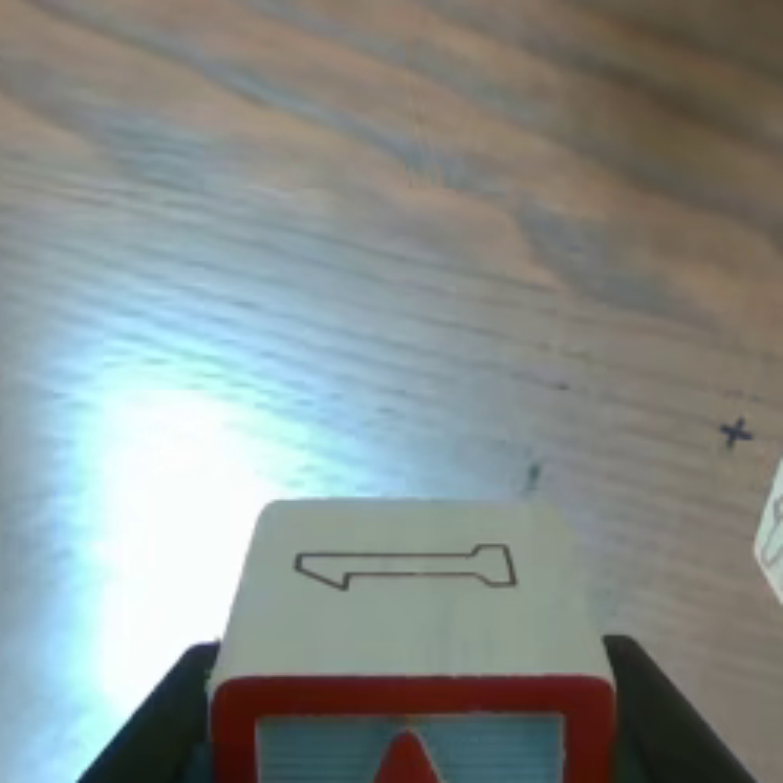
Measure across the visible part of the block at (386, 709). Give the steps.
True size ≈ 3.0 cm
Endpoints: (212, 709), (614, 709)
Size in pixels = 614 − 212 = 402 px
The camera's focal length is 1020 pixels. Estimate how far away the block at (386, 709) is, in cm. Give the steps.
Distance from the camera = focal length × true size ÷ size in pixels = 1020 × 3.0 ÷ 402 = 7.6 cm
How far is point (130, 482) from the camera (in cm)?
20.6
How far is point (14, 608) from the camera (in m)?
0.216
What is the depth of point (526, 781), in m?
0.075
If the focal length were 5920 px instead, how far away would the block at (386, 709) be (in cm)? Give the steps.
Distance from the camera = focal length × true size ÷ size in pixels = 5920 × 3.0 ÷ 402 = 44.2 cm
